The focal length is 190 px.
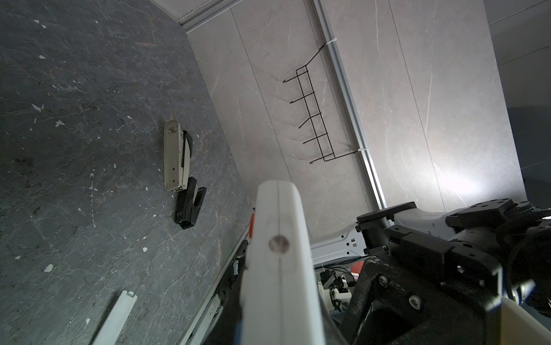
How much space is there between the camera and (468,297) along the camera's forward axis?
0.104m

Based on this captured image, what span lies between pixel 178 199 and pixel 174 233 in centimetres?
6.6

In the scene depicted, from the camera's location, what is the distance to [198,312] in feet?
1.221

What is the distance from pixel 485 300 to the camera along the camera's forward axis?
0.329ft

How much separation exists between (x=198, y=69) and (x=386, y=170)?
0.782 m

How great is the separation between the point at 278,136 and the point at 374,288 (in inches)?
26.14

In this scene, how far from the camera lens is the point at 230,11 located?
72.5 cm

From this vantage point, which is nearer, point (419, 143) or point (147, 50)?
point (147, 50)

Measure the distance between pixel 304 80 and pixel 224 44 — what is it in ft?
1.114

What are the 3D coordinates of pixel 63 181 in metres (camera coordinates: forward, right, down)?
(0.243, -0.267, 0.021)

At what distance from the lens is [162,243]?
13.60 inches

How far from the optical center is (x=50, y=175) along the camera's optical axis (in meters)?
0.233

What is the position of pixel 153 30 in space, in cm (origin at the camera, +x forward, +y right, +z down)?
(52.0, -33.0, -33.4)

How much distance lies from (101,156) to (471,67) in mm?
1004

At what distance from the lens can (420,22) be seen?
631mm

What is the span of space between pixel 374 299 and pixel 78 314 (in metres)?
0.313

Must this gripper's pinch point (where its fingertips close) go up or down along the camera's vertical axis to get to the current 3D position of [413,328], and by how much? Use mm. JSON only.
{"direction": "down", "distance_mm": 45}

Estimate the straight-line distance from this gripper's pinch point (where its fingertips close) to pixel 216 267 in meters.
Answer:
0.433

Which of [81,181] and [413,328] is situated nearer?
[413,328]

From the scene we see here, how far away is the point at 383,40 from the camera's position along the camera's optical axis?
2.158 ft

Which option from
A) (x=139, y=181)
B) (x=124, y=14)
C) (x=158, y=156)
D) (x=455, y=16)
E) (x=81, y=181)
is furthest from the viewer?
(x=455, y=16)

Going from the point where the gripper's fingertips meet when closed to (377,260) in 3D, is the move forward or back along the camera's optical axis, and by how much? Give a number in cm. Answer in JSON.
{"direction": "forward", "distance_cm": 5.8}

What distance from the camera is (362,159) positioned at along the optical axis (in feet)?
2.362

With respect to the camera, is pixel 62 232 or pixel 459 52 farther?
pixel 459 52

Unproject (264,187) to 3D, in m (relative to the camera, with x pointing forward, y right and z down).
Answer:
(0.085, -0.004, 0.010)

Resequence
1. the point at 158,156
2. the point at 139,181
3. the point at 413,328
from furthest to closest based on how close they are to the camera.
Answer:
1. the point at 158,156
2. the point at 139,181
3. the point at 413,328

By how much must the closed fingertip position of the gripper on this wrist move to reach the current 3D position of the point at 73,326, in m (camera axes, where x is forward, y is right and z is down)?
(0.118, -0.221, 0.117)
